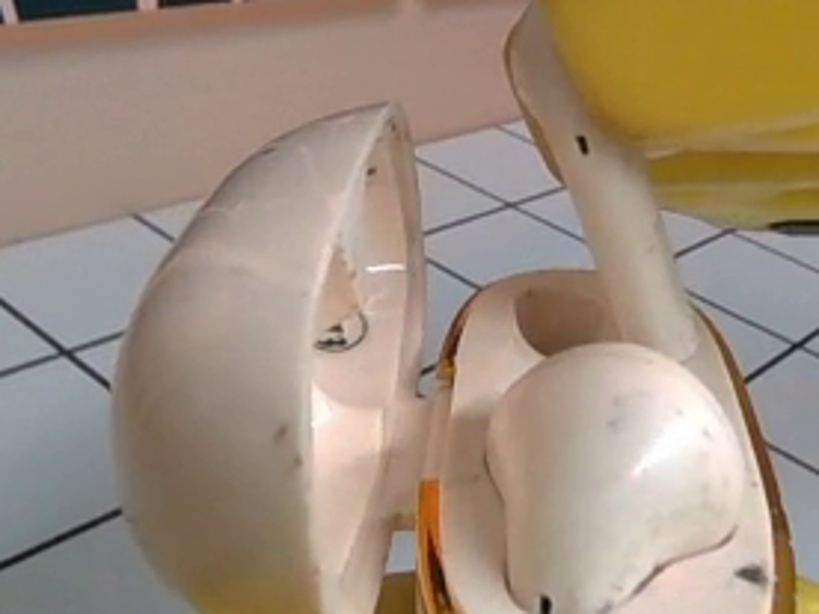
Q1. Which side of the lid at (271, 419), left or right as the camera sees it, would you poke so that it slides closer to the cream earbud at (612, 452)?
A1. left

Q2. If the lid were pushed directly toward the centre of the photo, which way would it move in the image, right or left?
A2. right

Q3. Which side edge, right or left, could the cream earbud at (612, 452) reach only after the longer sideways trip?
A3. left

